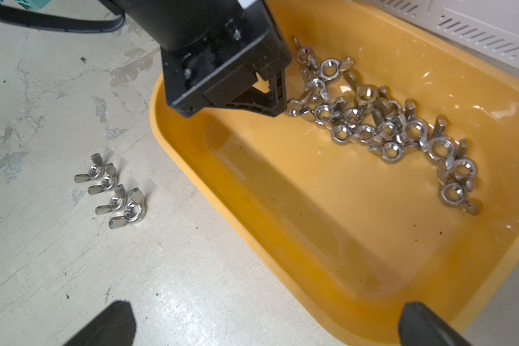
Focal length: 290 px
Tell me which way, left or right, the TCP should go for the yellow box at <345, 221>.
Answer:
right
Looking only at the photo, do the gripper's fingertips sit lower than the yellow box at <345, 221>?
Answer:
yes
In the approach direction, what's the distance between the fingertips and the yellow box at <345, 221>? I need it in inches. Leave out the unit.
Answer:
4.6
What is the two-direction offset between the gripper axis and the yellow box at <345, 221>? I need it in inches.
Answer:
2.4 right and 2.1 down
